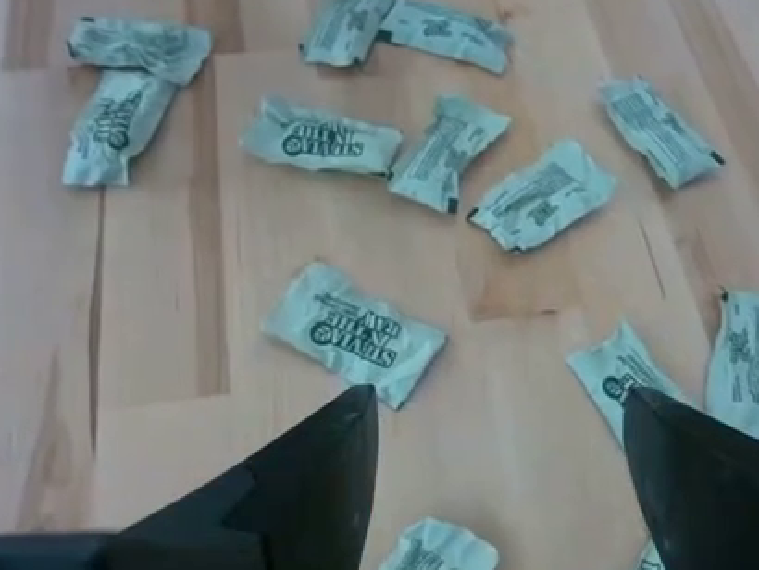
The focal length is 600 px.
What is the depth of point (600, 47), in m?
0.282
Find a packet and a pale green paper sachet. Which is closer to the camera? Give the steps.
Packet: at (467, 126), depth ≈ 25.2 cm
Pale green paper sachet: at (376, 346), depth ≈ 21.3 cm
Comparison: 21.3 < 25.2
Closer to the camera: pale green paper sachet
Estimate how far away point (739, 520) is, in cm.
7.1
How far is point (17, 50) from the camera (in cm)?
25.5
